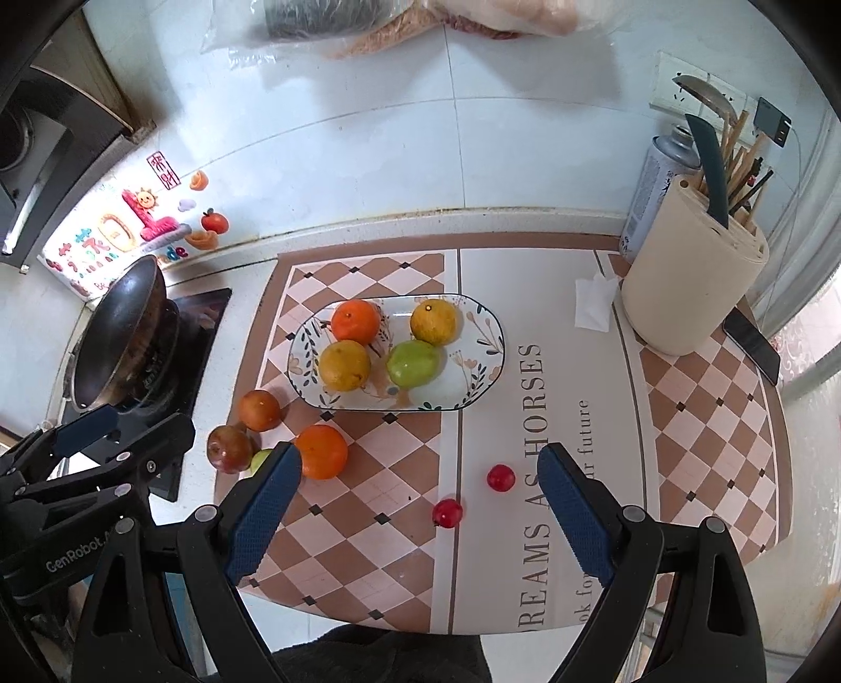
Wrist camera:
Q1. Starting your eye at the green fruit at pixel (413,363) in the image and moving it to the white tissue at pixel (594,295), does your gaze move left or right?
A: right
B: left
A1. A: right

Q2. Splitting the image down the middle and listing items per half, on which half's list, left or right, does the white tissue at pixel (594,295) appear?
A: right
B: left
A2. A: right

